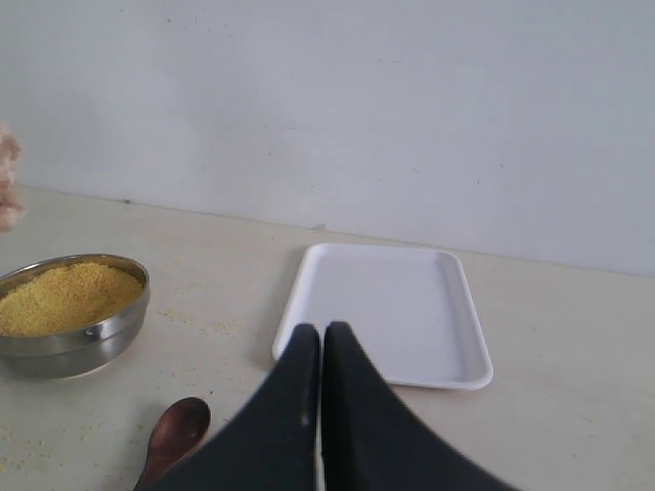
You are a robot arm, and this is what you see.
> How far does the TCP still need to travel forward to reach the level of the wooden spoon located at (180,429)?
20.0 cm.
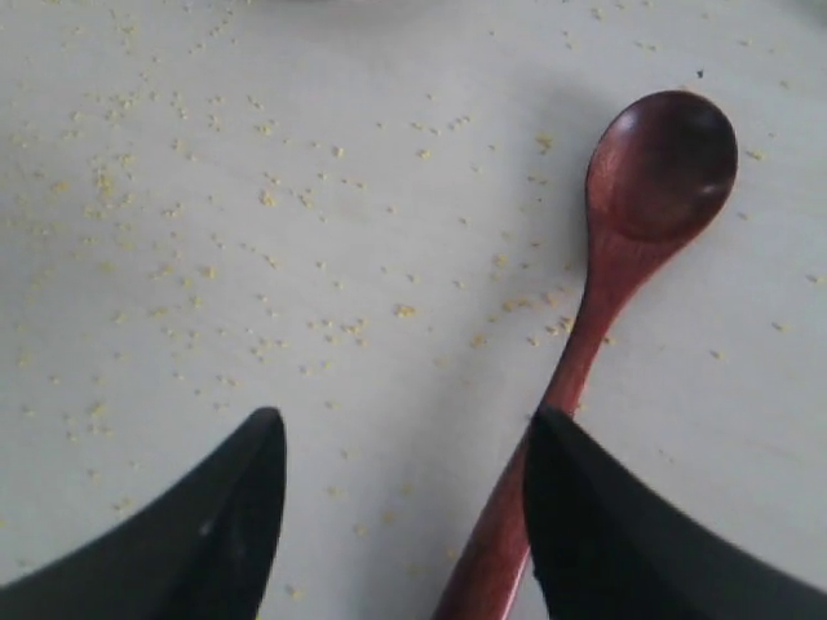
> How far does the TCP still need to travel forward to reach the level of the dark reddish-brown wooden spoon located at (664,160)?
9.2 cm.
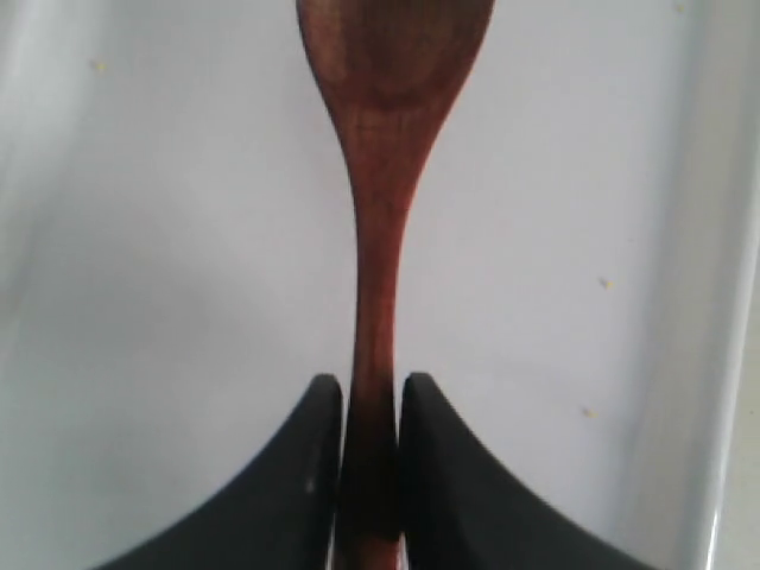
> How far does the TCP still need to travel forward to reach the level of the white tray located at (178,270)?
2.8 cm.
